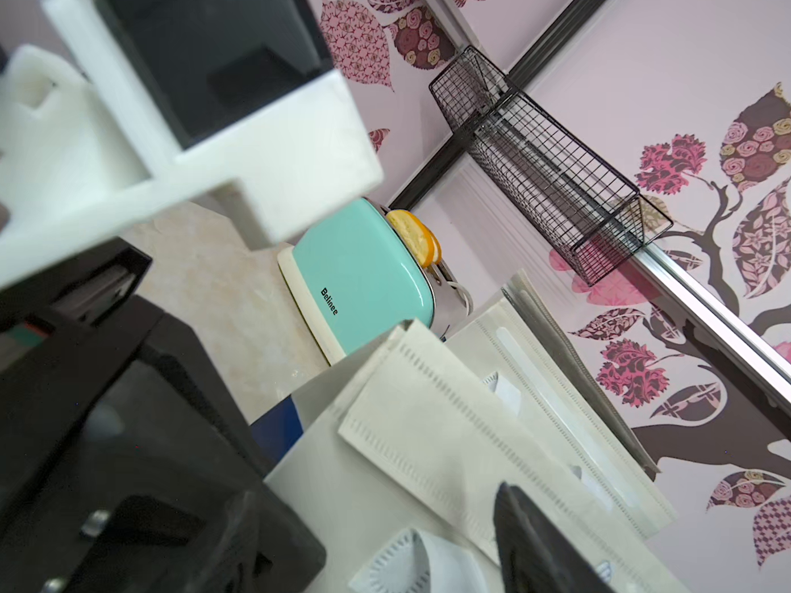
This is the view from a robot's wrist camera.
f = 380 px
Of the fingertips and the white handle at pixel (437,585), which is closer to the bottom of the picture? The white handle at pixel (437,585).
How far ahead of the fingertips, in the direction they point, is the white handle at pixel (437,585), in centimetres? 0.5 centimetres.
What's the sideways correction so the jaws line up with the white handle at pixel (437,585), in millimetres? Right by 19 millimetres.
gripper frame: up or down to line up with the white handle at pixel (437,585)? Down.
